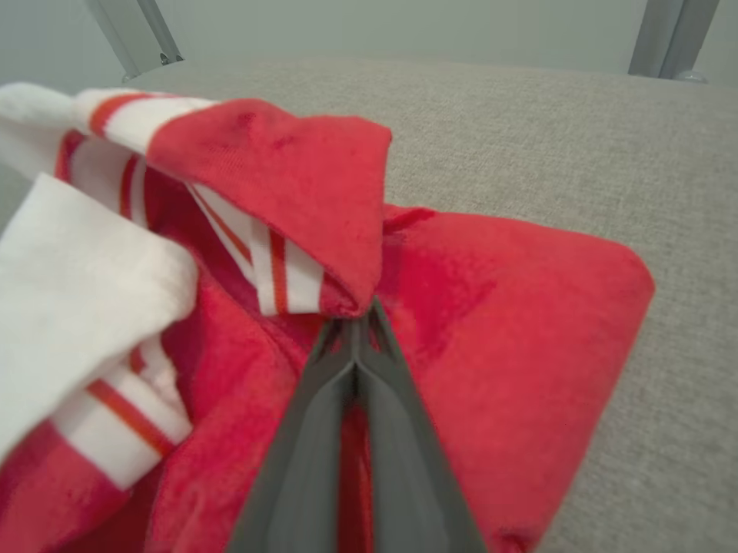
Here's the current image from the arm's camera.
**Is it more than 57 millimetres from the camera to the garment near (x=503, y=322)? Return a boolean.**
true

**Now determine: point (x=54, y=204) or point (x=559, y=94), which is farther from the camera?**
point (x=559, y=94)

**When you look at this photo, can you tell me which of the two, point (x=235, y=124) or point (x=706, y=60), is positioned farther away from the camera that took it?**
point (x=706, y=60)

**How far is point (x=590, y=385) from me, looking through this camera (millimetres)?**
approx. 91 millimetres

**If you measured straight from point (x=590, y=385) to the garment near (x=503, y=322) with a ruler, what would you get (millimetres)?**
approx. 24 millimetres

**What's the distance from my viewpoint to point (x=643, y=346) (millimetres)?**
approx. 116 millimetres

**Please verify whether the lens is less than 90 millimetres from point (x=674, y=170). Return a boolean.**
false

